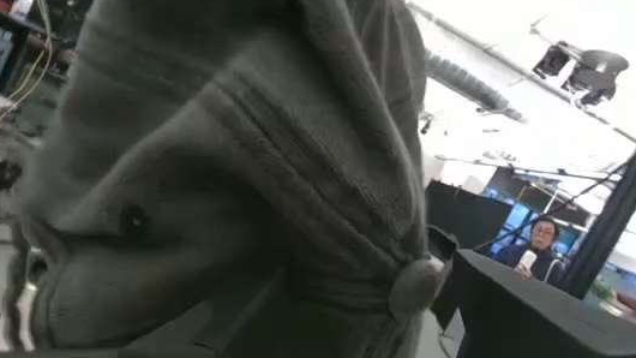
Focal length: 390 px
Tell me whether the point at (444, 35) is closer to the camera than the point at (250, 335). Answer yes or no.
No
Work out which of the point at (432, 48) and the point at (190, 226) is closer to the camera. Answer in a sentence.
Of the two, the point at (432, 48) and the point at (190, 226), the one nearest the camera is the point at (190, 226).
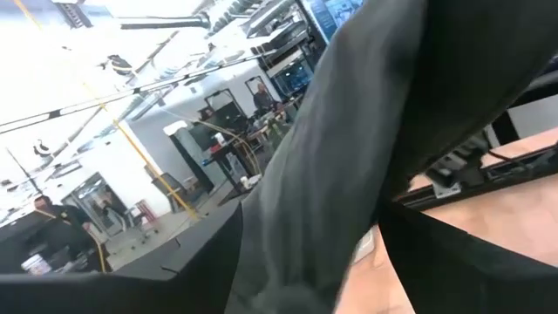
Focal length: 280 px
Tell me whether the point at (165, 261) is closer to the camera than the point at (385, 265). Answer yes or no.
Yes
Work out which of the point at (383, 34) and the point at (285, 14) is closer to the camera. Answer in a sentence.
Of the two, the point at (383, 34) and the point at (285, 14), the one nearest the camera is the point at (383, 34).
